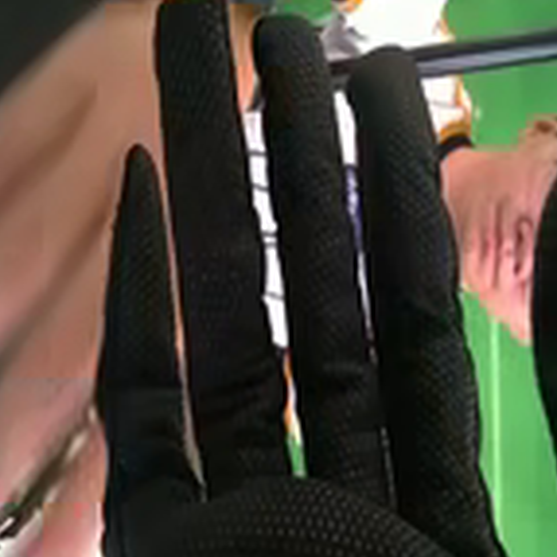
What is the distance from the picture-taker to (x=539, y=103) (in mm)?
1220

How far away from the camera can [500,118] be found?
1235 mm

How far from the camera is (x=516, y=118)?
1229mm

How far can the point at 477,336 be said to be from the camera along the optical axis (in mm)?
1312

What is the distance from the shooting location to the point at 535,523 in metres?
1.23

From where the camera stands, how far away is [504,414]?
1270 millimetres
